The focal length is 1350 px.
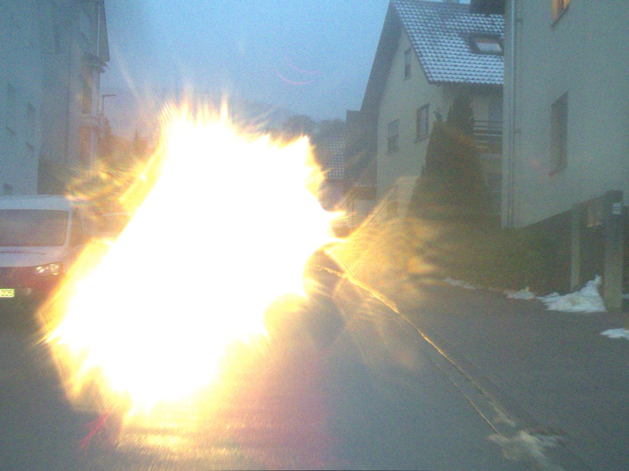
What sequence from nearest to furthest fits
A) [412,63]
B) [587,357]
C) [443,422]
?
[443,422] < [587,357] < [412,63]

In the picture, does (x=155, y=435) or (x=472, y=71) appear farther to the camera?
(x=472, y=71)

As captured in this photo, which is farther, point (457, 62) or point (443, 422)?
point (457, 62)

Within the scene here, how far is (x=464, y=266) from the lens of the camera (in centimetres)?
2948

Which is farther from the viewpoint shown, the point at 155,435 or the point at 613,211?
the point at 613,211

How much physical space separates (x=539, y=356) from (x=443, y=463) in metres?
5.68

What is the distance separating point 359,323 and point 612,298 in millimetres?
3786

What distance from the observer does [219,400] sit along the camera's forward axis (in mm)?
11208

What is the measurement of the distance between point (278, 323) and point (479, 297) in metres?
5.82

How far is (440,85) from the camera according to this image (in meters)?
53.0

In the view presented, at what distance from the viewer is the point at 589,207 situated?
70.7 feet

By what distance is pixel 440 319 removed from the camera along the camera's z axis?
61.5 feet

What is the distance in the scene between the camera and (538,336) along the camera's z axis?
15597 mm

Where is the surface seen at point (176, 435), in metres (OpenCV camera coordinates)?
(-0.96, 1.38, 9.36)

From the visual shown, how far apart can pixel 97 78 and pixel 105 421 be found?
180 feet

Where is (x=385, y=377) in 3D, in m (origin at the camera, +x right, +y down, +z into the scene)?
(0.65, 1.29, 12.30)

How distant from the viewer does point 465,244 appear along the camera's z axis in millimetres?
29445

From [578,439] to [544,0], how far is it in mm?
19560

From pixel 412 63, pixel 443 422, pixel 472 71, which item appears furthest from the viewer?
pixel 412 63

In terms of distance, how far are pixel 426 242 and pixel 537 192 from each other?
31.8 feet

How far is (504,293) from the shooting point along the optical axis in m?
24.5

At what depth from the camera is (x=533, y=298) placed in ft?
75.2

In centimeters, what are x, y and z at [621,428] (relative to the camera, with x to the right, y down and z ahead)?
(215, 135, 946)
